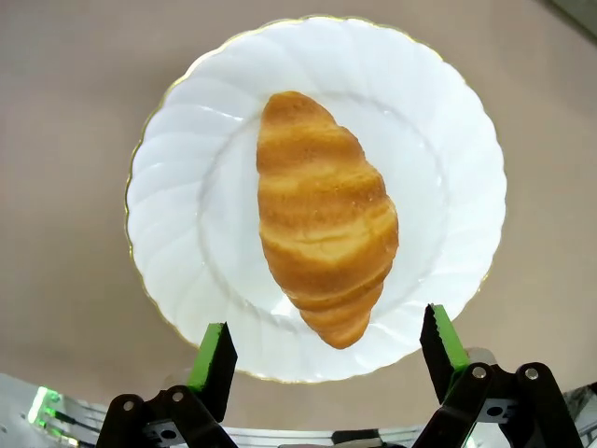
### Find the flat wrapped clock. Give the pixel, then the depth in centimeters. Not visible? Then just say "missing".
missing

### Point to the plate, then give the depth in centimeters. Not visible? Then just say "missing".
(x=178, y=215), 17 centimeters

### width of the bread? A rough figure will do. Not visible? Then just say "missing".
7 centimeters

